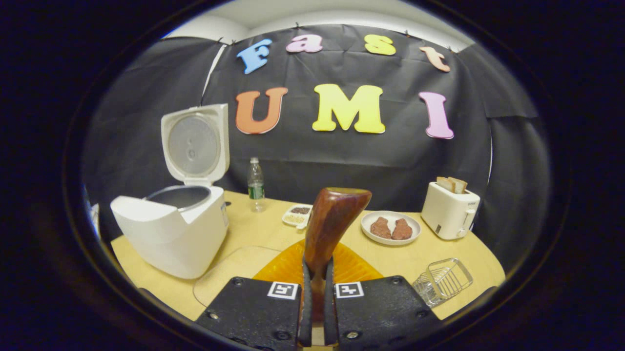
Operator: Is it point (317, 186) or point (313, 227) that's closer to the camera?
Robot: point (313, 227)
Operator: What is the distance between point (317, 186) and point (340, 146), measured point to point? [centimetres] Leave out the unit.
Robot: 25
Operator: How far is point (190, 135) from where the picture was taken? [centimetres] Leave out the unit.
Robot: 32
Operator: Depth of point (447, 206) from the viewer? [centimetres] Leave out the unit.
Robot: 34
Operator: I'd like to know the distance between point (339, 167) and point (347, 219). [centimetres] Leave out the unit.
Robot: 67
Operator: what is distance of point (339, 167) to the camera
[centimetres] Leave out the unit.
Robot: 74
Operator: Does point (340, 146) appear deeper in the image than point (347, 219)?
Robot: yes
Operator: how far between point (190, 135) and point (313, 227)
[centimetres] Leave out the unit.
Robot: 45
